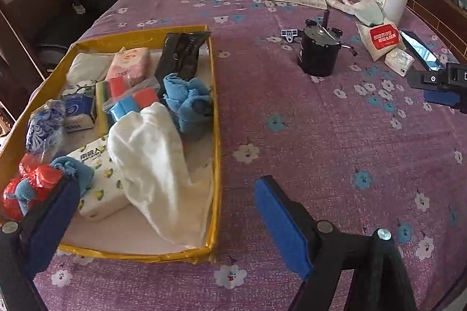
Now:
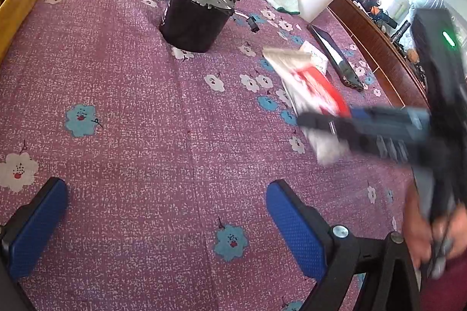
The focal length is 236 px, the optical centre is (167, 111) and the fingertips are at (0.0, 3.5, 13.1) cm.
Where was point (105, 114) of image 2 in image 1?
[287, 119]
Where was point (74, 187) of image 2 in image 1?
[281, 157]
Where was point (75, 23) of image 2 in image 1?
[247, 69]
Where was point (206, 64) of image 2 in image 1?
[332, 82]
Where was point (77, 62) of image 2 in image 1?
[259, 92]
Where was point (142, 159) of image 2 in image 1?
[312, 139]
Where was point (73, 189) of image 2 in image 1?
[281, 158]
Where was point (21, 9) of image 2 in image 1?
[213, 64]
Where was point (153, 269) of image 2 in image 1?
[325, 193]
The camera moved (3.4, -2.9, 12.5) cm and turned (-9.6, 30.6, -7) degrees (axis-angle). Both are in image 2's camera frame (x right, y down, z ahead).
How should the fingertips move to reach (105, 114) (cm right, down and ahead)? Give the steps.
Same point in image 1: (287, 119)
Lens distortion: too large to triangulate
Estimated depth ≈ 14.6 cm
Right of the camera ≈ -4.0 cm
Down from the camera ≈ 0.2 cm
Offset = (right, down, depth) − fingertips = (-4.0, 0.2, 14.6) − (0.0, 3.5, 13.1) = (-4.0, -3.3, 1.5) cm
Between the fingers? no
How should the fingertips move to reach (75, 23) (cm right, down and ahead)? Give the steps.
Same point in image 1: (247, 69)
Lens distortion: too large to triangulate
Estimated depth ≈ 19.0 cm
Right of the camera ≈ -8.4 cm
Down from the camera ≈ -8.0 cm
Offset = (right, down, depth) − fingertips = (-8.4, -8.0, 19.0) − (0.0, 3.5, 13.1) = (-8.4, -11.5, 5.9) cm
Between the fingers? no
